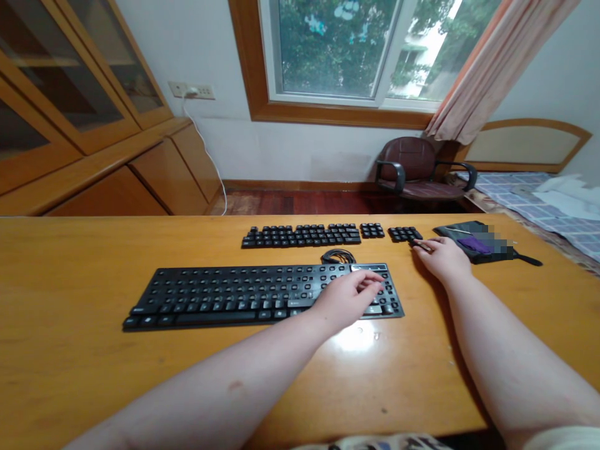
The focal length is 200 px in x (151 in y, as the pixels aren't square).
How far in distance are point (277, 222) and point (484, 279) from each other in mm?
502

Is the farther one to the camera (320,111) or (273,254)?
(320,111)

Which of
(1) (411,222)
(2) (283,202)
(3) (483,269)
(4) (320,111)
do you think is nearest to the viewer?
(3) (483,269)

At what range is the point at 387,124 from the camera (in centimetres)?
140.9

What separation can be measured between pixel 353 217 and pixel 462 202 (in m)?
1.500

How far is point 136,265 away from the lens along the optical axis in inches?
15.69

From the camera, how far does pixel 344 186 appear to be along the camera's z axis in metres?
1.848

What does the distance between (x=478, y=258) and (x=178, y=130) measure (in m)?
1.578

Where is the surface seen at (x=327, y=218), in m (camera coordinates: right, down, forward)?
(0.075, -0.024, 0.526)

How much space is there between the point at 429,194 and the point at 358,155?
77.3 centimetres

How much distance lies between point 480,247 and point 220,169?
1.821 metres

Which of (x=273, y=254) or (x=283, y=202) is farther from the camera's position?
(x=283, y=202)

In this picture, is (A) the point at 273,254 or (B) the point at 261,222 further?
(B) the point at 261,222

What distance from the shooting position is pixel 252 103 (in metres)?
1.313

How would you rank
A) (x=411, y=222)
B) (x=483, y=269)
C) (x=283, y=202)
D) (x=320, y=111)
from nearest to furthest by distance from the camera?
(x=483, y=269) < (x=411, y=222) < (x=320, y=111) < (x=283, y=202)

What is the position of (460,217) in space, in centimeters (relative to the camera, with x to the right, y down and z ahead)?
(49.6, -3.0, 55.6)

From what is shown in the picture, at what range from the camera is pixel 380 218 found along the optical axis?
1.749 feet

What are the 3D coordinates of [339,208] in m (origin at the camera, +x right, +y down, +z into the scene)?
(0.360, -0.203, 1.737)

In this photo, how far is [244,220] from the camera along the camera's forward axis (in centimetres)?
52.5

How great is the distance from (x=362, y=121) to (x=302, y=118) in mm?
435

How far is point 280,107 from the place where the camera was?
4.342ft

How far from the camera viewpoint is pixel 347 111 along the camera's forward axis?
1.346m

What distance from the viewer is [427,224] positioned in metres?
0.529
